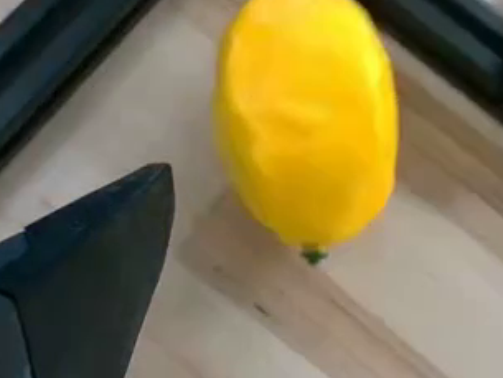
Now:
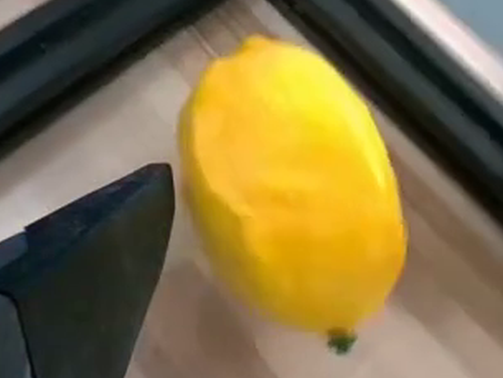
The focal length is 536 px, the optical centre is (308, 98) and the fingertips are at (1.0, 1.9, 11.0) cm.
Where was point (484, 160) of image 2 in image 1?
[474, 61]
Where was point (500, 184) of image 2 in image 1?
[491, 81]
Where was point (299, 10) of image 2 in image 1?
out of view
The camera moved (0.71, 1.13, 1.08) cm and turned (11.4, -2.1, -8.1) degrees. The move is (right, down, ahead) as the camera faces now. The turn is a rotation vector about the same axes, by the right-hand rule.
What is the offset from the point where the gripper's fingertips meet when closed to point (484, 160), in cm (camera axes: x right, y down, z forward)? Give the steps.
Same point in image 1: (474, 61)
Lens distortion: small
Without the rotation = (474, 61) rotated by (-11.4, 2.1, 8.1) degrees = (494, 194)
Disparity in y = 194 - 160 = 34 px
Pixels from centre = 194 - 98 = 96 px
Depth = (focal length * move down - pixels from centre * move ahead) / disparity = (536 * 1.13 - 96 * 1.08) / 34 = (605.68 - 103.68) / 34 = 502 / 34 = 14.8 cm
Right of the camera = (x - centre x) * depth / focal length = (484 - 308) * 14.8 / 536 = 4.9 cm
Down from the camera = (y - centre y) * depth / focal length = (160 - 98) * 14.8 / 536 = 1.7 cm
Offset = (right, down, depth) - fingertips = (4.9, 1.7, 14.8) - (1.0, 1.9, 11.0) = (3.9, -0.2, 3.8) cm
Between the fingers? no
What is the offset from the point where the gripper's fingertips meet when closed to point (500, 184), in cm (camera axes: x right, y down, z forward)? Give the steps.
Same point in image 1: (491, 81)
Lens distortion: small
Without the rotation = (491, 81) rotated by (-11.4, 2.1, 8.1) degrees = (510, 217)
Disparity in y = 217 - 184 = 33 px
Pixels from centre = 217 - 98 = 119 px
Depth = (focal length * move down - pixels from centre * move ahead) / disparity = (536 * 1.13 - 119 * 1.08) / 33 = (605.68 - 128.52) / 33 = 477.16 / 33 = 14.5 cm
Right of the camera = (x - centre x) * depth / focal length = (500 - 308) * 14.5 / 536 = 5.2 cm
Down from the camera = (y - centre y) * depth / focal length = (184 - 98) * 14.5 / 536 = 2.3 cm
Offset = (right, down, depth) - fingertips = (5.2, 2.3, 14.5) - (1.0, 1.9, 11.0) = (4.2, 0.4, 3.5) cm
Between the fingers? no
